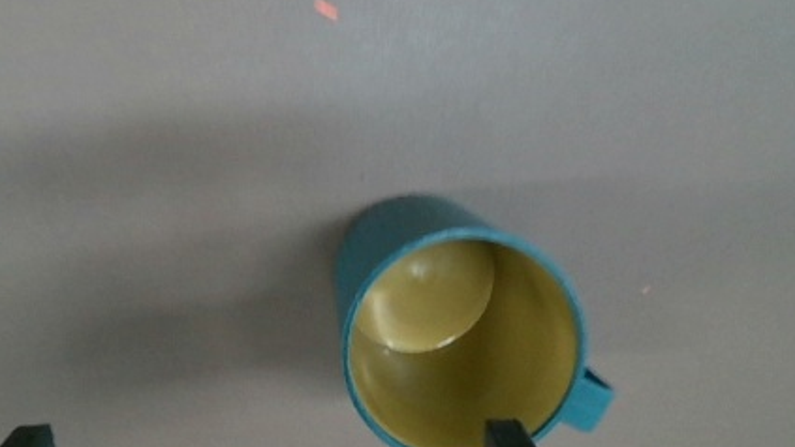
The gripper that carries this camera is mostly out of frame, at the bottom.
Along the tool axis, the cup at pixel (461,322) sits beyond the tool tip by 165 millimeters.
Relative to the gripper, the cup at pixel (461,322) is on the right.
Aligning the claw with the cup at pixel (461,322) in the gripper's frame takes 78 millimeters to the right and 29 millimeters down.
